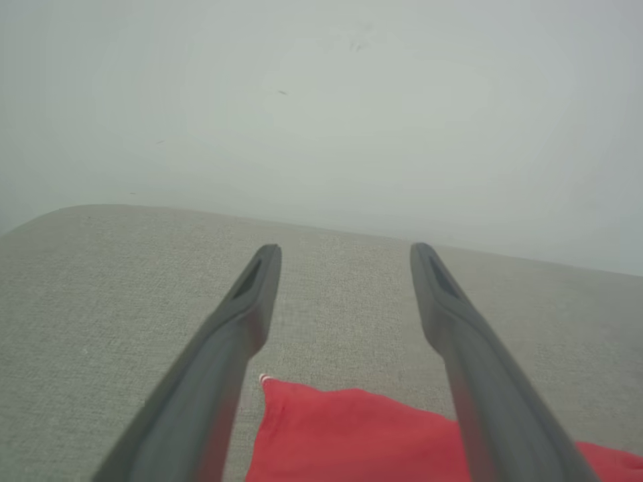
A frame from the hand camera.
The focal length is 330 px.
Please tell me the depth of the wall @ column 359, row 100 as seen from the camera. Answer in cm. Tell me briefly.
Close to 55.3 cm.
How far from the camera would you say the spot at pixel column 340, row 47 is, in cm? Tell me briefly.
Roughly 51.6 cm.
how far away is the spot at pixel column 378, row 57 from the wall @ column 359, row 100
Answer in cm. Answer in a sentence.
I get 7.2 cm.
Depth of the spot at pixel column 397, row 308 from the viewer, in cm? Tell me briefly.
Maybe 34.1 cm.
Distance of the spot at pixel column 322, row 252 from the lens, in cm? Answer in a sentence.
That's 42.8 cm.
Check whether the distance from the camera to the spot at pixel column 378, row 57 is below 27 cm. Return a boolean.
False
